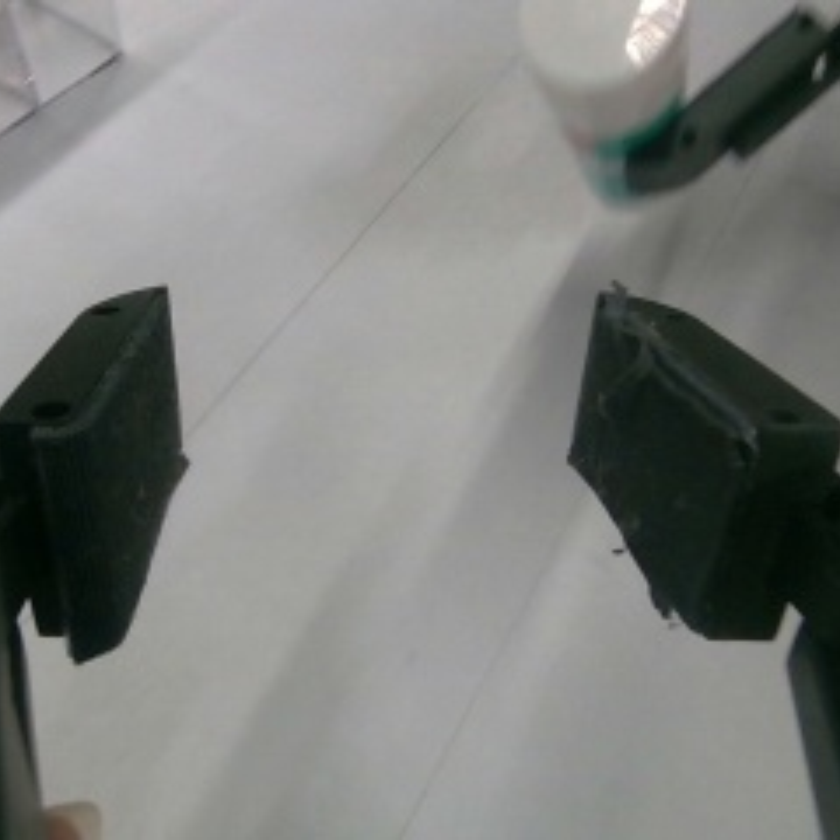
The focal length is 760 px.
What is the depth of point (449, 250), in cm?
23.0
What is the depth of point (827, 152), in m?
0.26
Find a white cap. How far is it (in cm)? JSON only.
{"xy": [603, 43], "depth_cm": 15.3}
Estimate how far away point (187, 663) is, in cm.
16.8
